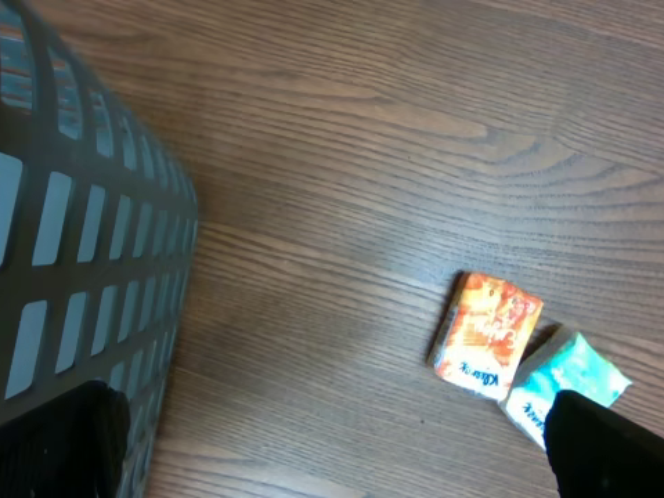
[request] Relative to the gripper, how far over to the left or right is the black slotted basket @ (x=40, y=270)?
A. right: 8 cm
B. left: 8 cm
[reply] B
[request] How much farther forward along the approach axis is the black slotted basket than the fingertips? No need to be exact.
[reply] 3 cm
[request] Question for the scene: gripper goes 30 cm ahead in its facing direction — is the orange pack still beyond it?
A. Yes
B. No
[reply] B
